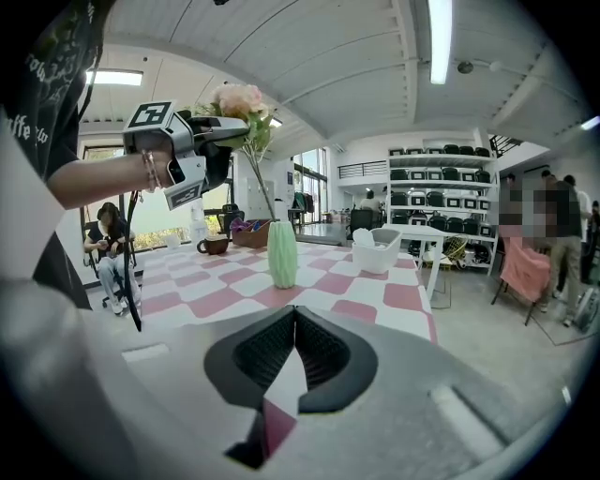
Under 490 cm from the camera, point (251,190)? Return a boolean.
true

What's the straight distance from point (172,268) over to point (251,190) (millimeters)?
3174 mm

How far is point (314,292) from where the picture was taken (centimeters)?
24.1 cm

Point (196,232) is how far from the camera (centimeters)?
241.3 cm

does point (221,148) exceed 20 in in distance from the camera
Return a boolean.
false

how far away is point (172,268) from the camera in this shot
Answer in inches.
13.4 in

